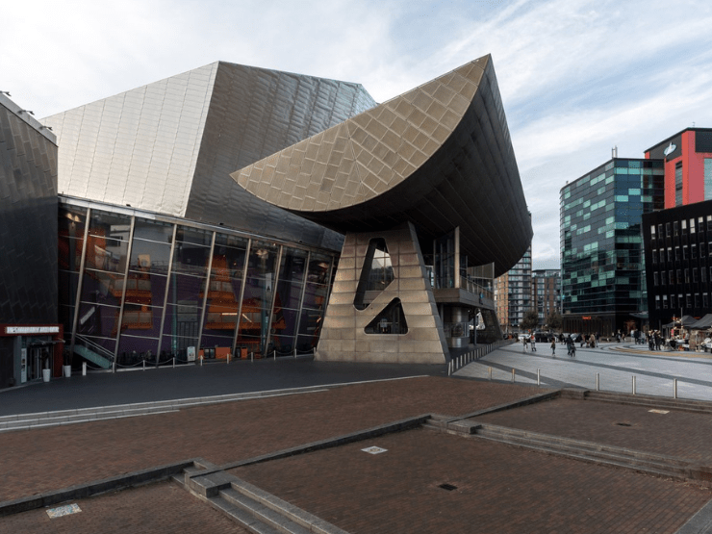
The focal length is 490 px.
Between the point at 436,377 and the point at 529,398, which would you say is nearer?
the point at 529,398

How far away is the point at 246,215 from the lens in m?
37.1

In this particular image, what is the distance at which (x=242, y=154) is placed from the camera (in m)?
35.8

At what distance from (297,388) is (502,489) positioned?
12.1 meters

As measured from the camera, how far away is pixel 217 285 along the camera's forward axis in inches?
1344

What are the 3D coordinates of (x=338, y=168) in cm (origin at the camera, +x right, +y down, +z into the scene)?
(-105, -576, 2880)

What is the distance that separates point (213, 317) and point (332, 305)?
8.40m

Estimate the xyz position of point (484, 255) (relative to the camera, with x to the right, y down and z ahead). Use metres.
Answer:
(14.76, -1.33, 56.34)

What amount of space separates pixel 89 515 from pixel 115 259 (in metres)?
25.3

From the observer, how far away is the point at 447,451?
1084 centimetres

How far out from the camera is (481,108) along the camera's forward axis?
89.0ft

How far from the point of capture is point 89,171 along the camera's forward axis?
3472 centimetres

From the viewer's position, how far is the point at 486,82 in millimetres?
26234

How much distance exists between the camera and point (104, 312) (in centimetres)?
2966

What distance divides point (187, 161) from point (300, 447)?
90.5ft

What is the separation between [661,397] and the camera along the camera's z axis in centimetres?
1631

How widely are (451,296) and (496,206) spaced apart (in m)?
9.60

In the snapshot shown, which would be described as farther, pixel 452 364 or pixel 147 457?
pixel 452 364

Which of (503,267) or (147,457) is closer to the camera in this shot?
(147,457)

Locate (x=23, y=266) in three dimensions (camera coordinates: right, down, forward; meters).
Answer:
(-15.66, -0.05, 23.11)

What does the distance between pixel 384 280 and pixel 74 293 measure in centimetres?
2000

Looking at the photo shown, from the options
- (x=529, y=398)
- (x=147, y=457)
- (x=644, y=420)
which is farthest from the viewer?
(x=529, y=398)

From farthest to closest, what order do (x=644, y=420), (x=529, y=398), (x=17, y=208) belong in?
1. (x=17, y=208)
2. (x=529, y=398)
3. (x=644, y=420)
